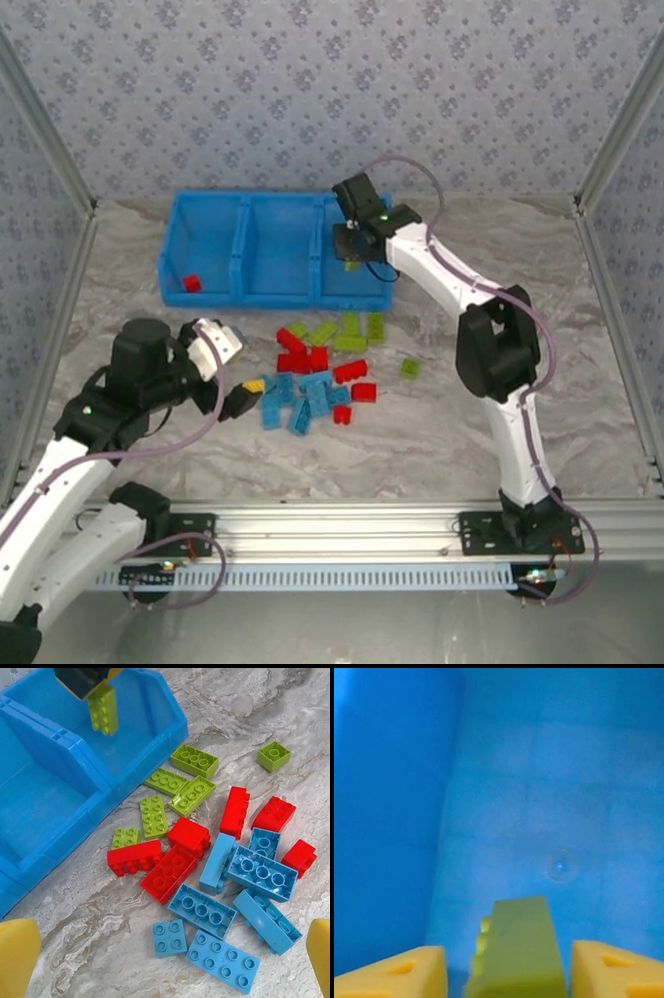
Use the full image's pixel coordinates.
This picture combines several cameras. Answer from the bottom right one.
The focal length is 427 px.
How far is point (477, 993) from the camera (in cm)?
9.4
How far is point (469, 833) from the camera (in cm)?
22.0
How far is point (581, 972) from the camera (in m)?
0.081
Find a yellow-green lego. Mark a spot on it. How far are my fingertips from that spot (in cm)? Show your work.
Where the fingertips would meet: pixel (507, 963), depth ≈ 9.3 cm
Yellow-green lego: pixel (518, 977), depth ≈ 9.4 cm
Forward = object depth - fingertip depth = 9.4 - 9.3 = 0.1 cm
Right of the fingertips ≈ 0.2 cm
Down from the fingertips ≈ 0.3 cm
Distance = sqrt(forward^2 + right^2 + down^2) = sqrt(0.1^2 + 0.2^2 + 0.3^2) = 0.4 cm
